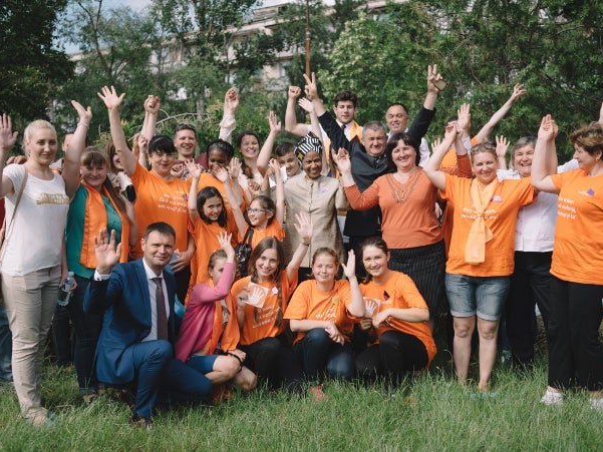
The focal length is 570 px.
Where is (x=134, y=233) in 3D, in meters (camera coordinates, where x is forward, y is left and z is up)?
(5.05, 1.46, -0.06)

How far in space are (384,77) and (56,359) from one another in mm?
24286

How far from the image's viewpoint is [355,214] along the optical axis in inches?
231

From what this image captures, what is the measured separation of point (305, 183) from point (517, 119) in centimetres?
599

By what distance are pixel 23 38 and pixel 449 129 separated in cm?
2025

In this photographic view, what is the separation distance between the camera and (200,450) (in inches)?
145

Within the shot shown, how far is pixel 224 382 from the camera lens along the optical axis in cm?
472

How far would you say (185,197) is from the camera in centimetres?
544

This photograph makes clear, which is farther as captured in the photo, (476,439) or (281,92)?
(281,92)

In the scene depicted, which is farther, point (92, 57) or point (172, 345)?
point (92, 57)

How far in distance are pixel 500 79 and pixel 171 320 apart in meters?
8.96

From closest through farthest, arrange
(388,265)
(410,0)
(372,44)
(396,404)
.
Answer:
(396,404) → (388,265) → (410,0) → (372,44)

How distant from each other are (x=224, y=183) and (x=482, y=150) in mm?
2455

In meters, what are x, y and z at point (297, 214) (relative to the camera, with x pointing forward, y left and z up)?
(5.71, 0.04, 0.11)

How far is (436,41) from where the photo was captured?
11175 mm

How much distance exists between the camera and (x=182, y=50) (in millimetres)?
35921

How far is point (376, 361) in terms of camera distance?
4.84 meters

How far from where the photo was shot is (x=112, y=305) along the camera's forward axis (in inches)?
168

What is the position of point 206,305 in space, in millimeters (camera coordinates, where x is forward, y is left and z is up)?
(4820, 801, -666)

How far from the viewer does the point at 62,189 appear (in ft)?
14.4

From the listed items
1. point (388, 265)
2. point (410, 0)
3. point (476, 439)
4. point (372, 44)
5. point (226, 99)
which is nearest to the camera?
point (476, 439)

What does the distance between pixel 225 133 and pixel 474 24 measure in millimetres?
6291

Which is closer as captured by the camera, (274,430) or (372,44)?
(274,430)
